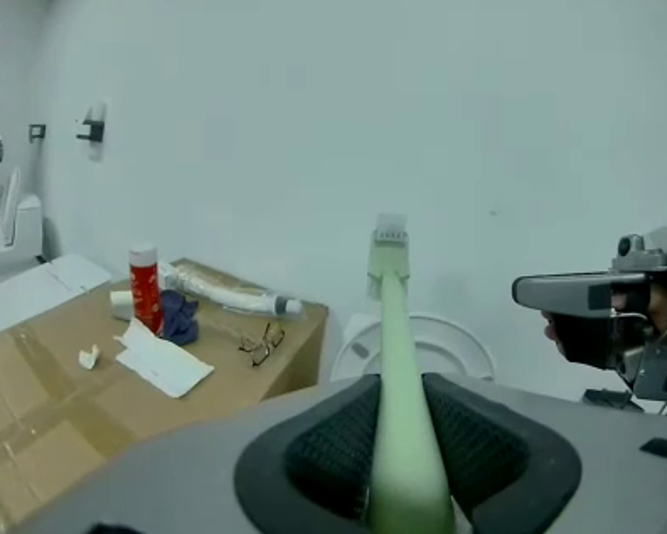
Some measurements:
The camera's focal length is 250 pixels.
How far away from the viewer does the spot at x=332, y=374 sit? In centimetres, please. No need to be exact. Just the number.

53

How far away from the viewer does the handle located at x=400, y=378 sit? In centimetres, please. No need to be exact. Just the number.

10

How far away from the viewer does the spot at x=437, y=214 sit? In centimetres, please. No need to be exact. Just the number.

60

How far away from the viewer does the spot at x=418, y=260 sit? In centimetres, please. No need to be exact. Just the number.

64

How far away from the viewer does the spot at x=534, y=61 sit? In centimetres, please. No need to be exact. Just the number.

41

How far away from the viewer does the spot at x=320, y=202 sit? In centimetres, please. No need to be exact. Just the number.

69

